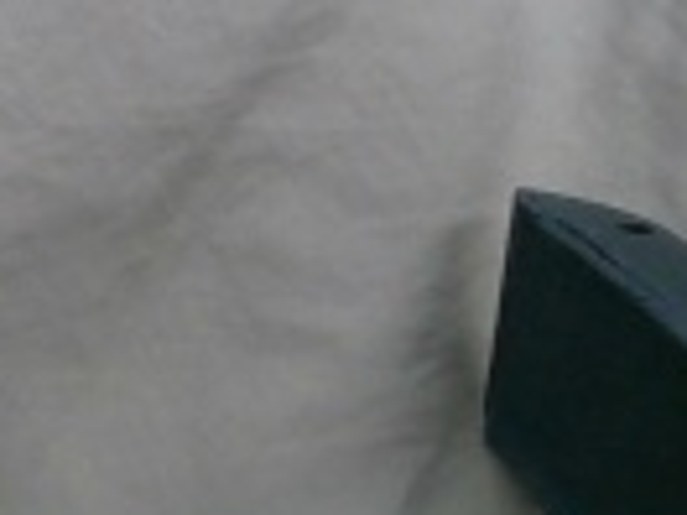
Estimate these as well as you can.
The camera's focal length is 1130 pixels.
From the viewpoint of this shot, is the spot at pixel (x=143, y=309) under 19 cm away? yes
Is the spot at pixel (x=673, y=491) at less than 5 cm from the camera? no
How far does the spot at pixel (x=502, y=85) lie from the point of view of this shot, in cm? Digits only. 11.6
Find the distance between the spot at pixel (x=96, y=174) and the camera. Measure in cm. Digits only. 10.1
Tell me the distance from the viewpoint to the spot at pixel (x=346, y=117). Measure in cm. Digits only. 11.1
